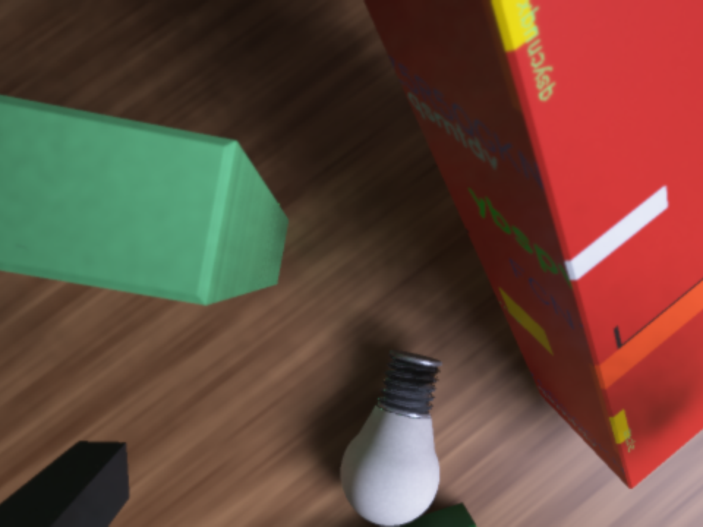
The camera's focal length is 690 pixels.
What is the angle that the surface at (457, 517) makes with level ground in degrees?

90

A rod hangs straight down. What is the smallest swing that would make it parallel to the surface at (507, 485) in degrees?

90

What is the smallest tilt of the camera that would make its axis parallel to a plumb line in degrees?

3

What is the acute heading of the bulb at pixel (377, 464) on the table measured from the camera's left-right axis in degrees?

77

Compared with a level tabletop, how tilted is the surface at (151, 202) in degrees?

0

